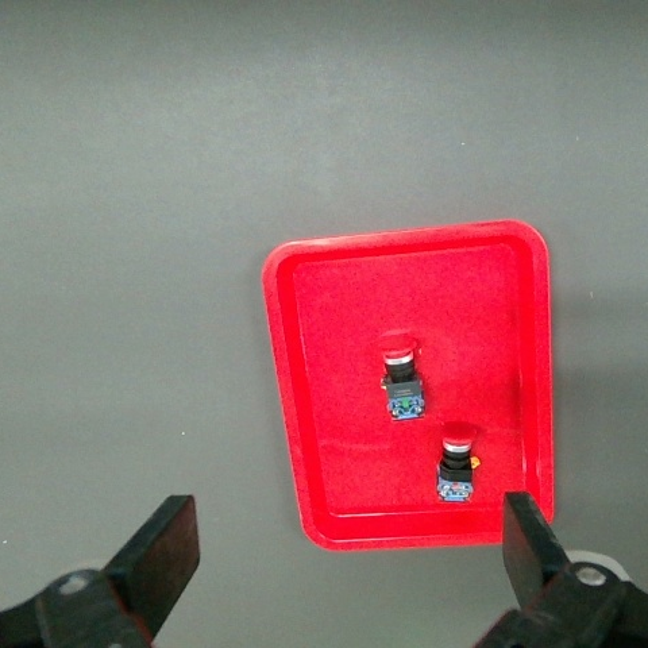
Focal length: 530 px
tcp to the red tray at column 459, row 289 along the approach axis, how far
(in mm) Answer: Around 356 mm forward.
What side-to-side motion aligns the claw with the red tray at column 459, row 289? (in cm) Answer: For the red tray at column 459, row 289: 8.3 cm to the right.
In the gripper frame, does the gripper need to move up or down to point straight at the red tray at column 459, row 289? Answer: In the tool frame, pointing straight at the red tray at column 459, row 289 requires the gripper to move up.
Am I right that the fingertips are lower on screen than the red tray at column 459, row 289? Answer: Yes.
